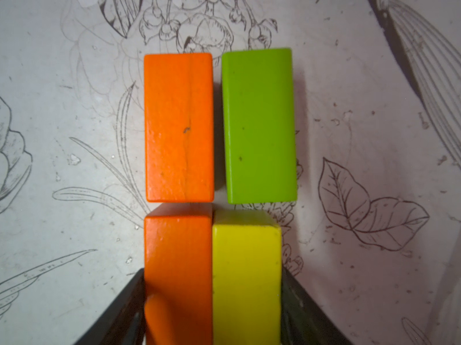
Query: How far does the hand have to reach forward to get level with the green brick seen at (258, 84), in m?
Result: Around 0.025 meters to go.
